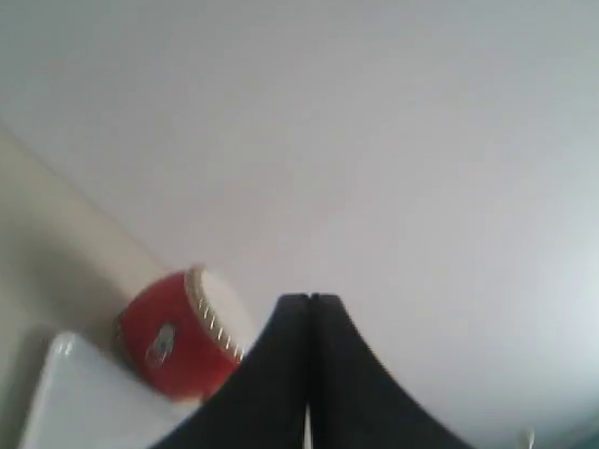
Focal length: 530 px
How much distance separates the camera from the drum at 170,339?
0.532 metres
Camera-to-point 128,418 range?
0.499 metres
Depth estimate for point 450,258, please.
0.894 metres
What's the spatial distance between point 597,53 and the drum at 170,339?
0.661 metres
